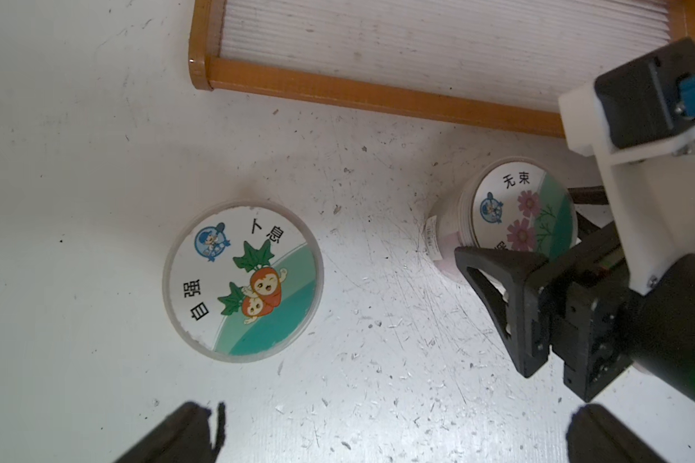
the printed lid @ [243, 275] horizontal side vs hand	left
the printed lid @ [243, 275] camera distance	0.206 m
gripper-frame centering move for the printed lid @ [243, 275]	left by 0.082 m, then down by 0.035 m
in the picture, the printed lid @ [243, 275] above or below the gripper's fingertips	above
